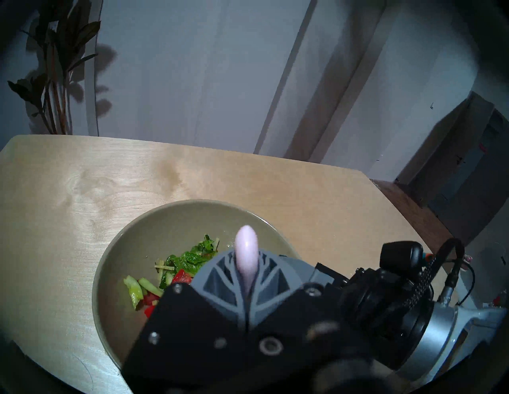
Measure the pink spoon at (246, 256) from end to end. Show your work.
Actual span ≈ 3.7 cm
Opposite edges: (245, 225), (249, 291)
Span in the image = √((249 − 245)² + (291 − 225)²) = 66 px
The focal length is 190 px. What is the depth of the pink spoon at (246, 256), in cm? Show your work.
Distance from the camera = focal length × actual span ÷ span in the image = 190 × 3.7 ÷ 66 = 10.7 cm
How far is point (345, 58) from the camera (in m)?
1.673
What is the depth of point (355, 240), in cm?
43.4
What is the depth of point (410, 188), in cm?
344.2
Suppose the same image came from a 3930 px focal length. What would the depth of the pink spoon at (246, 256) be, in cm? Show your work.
Distance from the camera = focal length × actual span ÷ span in the image = 3930 × 3.7 ÷ 66 = 220.3 cm
